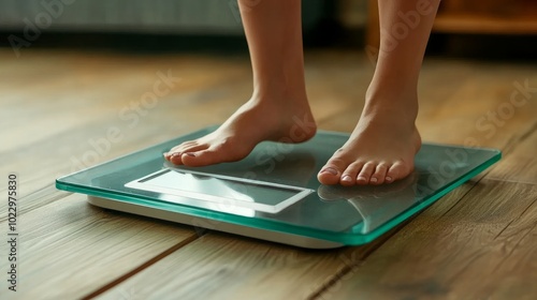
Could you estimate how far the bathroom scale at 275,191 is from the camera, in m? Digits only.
1.2
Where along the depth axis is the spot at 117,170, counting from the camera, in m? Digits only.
1.3
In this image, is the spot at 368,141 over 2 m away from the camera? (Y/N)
N
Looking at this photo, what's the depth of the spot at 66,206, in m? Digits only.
1.2
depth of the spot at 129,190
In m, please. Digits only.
1.2
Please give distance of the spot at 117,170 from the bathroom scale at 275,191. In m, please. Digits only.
0.2
